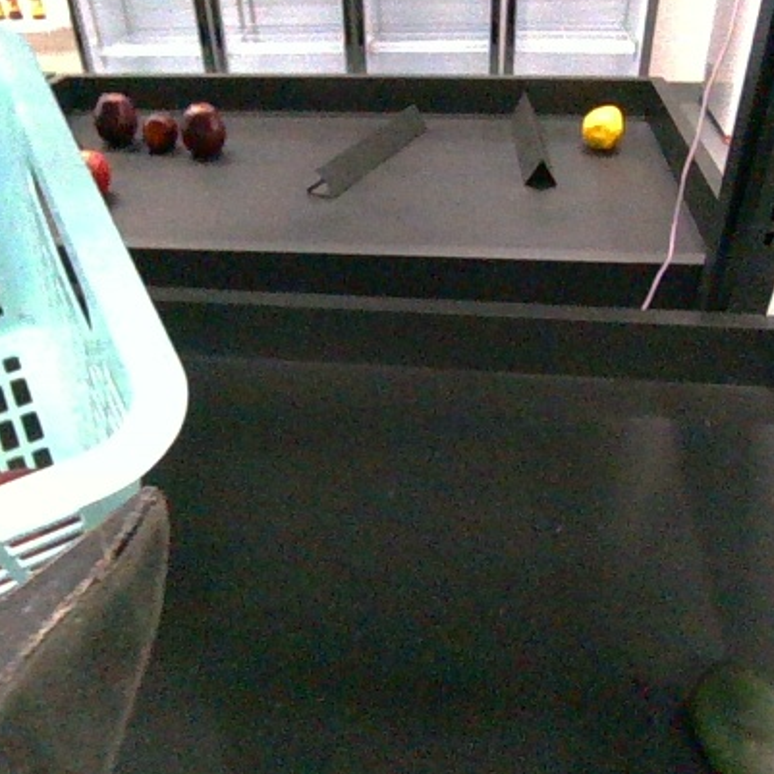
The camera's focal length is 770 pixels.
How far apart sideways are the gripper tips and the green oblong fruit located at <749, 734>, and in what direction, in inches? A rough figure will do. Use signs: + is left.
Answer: -7
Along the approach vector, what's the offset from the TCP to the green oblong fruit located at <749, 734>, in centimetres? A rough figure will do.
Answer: 19
